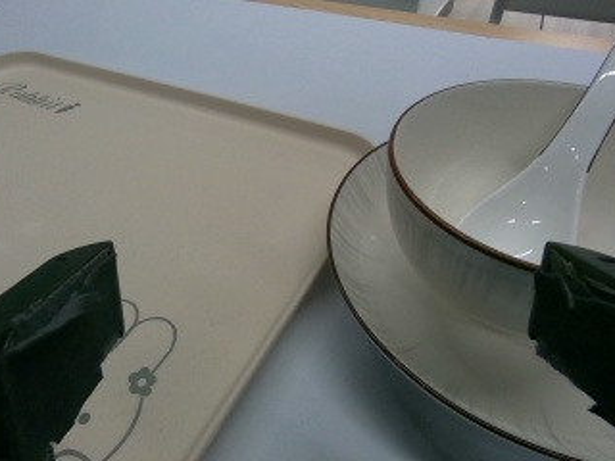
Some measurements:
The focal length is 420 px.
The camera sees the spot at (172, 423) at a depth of 16 cm.
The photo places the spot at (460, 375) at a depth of 16 cm.
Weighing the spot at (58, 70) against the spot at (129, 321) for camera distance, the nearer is the spot at (129, 321).
